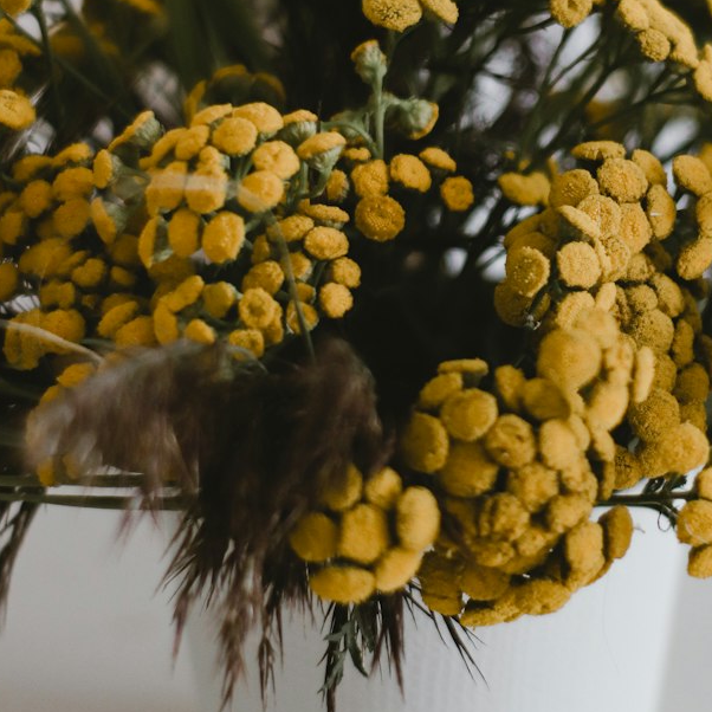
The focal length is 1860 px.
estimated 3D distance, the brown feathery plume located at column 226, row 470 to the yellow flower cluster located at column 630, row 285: 104 mm.
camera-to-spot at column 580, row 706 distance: 490 mm.
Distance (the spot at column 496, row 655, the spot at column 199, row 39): 182 mm.
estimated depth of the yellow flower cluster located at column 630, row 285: 431 mm.
